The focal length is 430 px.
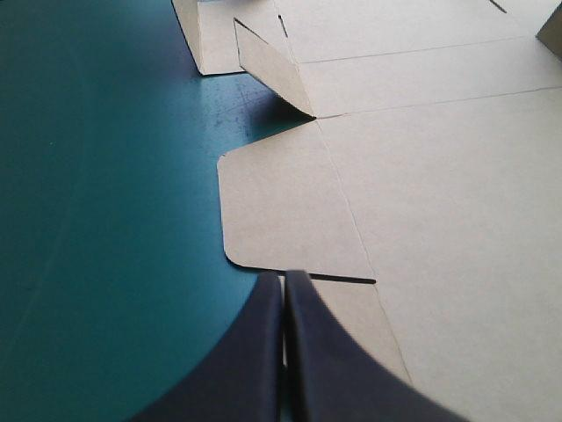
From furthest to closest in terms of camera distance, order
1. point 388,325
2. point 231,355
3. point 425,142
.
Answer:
point 425,142 → point 388,325 → point 231,355

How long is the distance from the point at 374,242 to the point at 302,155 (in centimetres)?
10.7

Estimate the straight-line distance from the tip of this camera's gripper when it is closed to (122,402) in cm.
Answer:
17.7

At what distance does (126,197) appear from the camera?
0.354m

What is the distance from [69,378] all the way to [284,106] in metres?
0.290

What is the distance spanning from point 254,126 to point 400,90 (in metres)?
0.154

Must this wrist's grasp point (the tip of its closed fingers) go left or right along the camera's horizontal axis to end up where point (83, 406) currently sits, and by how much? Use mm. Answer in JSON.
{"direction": "left", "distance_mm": 110}

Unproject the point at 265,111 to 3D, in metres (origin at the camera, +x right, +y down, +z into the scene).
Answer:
(-0.012, -0.077, 0.427)

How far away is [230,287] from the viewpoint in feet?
0.959

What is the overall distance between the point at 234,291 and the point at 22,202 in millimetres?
196

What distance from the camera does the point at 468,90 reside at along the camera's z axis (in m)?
0.437

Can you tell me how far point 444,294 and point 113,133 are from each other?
316 millimetres

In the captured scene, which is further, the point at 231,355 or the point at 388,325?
the point at 388,325

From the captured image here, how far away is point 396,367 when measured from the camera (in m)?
0.253

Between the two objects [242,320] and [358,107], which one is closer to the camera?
[242,320]

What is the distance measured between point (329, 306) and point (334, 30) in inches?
14.58

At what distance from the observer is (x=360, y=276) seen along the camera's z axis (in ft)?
0.966

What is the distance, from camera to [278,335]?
0.091m

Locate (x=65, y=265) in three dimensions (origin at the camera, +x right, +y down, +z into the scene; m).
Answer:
(-0.150, 0.054, 0.311)

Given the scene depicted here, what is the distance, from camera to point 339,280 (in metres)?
0.294

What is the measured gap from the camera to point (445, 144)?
1.255 ft

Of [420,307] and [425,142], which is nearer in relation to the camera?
[420,307]

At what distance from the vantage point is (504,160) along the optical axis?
0.366m

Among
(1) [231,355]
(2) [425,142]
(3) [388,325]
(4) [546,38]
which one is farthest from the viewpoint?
(4) [546,38]

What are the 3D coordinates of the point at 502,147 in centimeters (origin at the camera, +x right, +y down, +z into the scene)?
(19.3, -3.6, 37.7)

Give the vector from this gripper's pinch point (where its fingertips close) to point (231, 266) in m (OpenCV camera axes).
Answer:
(-0.034, 0.023, 0.184)

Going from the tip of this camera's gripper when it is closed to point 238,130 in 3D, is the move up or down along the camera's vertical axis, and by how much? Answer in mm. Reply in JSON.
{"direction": "up", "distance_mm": 87}
